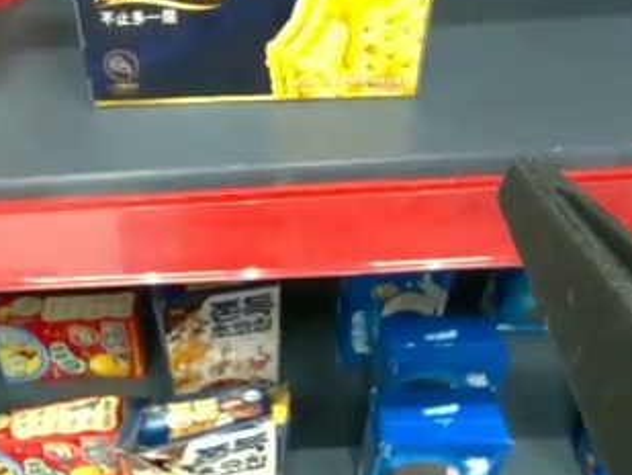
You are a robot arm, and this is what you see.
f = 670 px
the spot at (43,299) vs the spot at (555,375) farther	The spot at (555,375)
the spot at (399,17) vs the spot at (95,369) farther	The spot at (95,369)
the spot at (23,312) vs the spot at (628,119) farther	The spot at (23,312)
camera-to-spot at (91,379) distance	65 cm
